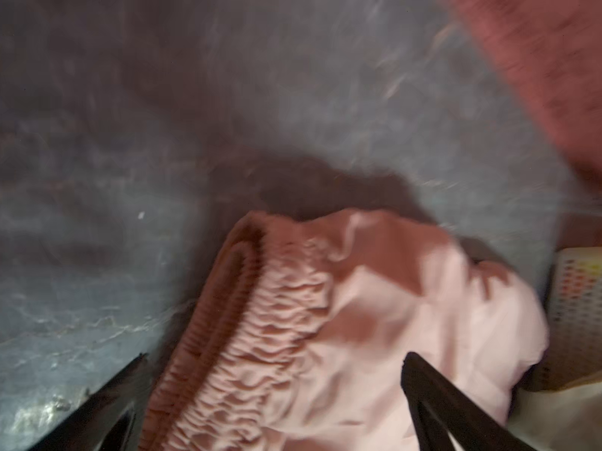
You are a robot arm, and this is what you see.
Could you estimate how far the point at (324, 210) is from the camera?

Roughly 7.2in.

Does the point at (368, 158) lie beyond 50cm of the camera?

no

